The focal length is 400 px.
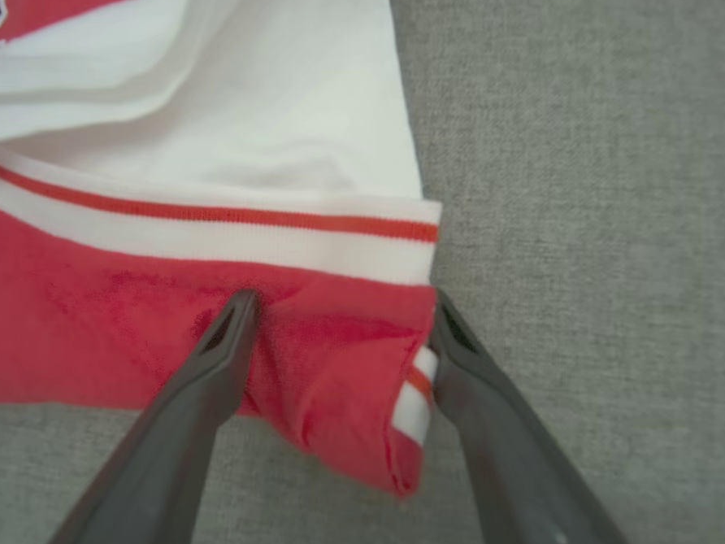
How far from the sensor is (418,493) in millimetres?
91

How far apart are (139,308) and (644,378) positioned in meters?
0.12

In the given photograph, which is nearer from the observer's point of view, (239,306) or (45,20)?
(239,306)

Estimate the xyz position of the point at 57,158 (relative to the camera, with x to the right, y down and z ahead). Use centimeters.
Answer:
(-9.2, -3.4, 11.1)

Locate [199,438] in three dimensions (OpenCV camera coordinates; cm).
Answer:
(-2.9, 3.0, 6.9)

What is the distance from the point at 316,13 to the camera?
112 mm

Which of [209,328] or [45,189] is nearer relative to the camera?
[209,328]

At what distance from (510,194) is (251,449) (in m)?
0.09

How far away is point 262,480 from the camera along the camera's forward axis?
3.64 inches

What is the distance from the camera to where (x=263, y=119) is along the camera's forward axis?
0.360 feet

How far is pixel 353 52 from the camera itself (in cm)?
11.1

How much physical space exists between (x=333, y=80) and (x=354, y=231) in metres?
0.04

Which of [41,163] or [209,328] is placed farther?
[41,163]

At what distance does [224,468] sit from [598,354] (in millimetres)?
89

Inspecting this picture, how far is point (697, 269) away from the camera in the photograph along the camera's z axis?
0.10m

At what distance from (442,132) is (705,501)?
99 millimetres

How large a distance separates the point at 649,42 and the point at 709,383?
85 millimetres

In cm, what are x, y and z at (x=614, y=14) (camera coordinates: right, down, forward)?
(6.7, -6.9, 11.1)

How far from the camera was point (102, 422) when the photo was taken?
0.320 feet

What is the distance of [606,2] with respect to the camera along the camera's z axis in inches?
4.39

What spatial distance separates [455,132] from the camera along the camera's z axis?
105 millimetres
